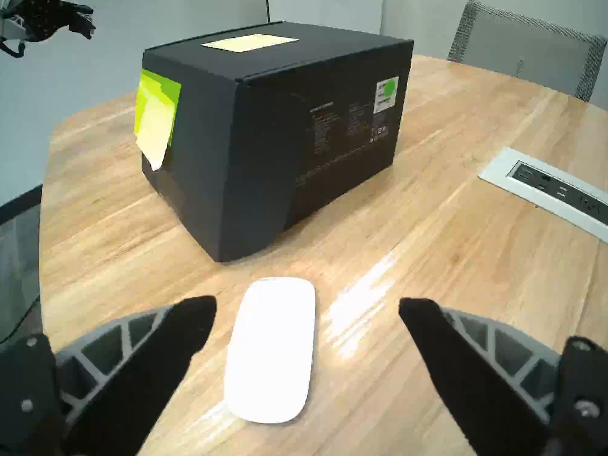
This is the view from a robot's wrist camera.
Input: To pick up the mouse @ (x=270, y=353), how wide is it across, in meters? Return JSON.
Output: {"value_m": 0.060}
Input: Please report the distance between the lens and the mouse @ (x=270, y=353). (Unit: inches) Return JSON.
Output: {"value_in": 7.7}
